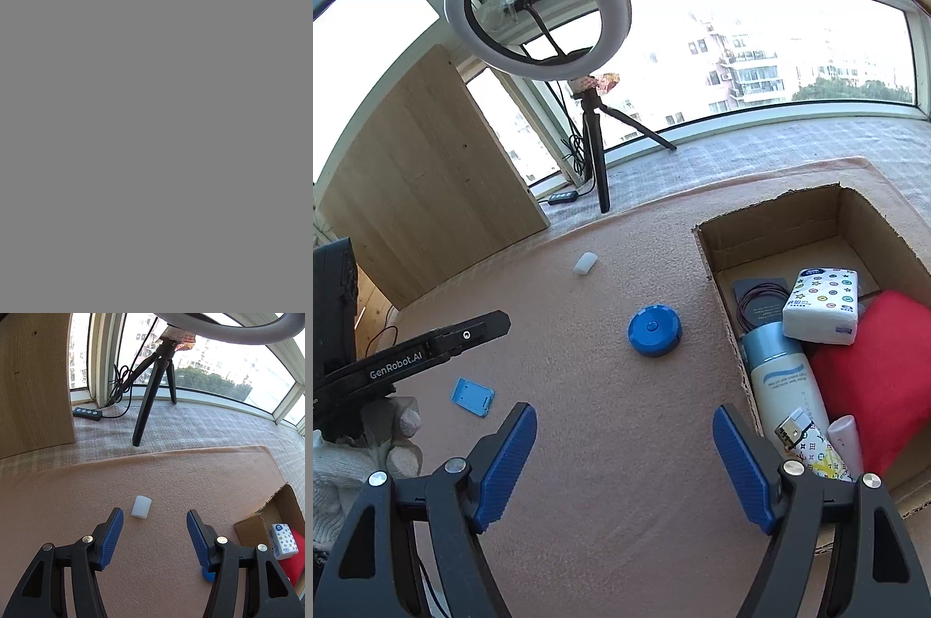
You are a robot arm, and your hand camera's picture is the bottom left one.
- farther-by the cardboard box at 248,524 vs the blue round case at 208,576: 1.1 inches
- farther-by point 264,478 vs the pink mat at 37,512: 5.4 inches
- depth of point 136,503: 7.4 inches
